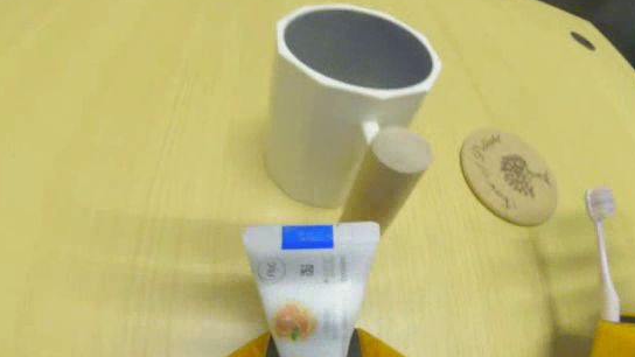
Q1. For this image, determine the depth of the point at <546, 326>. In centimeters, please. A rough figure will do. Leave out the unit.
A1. 21

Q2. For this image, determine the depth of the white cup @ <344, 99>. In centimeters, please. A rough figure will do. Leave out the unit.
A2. 16

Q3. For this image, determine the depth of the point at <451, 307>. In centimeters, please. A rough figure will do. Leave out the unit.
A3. 21

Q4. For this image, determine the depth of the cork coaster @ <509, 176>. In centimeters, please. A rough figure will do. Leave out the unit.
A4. 28

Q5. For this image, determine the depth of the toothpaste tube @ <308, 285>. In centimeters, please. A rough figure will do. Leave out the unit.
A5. 11

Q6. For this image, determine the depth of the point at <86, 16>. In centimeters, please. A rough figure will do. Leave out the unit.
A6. 33

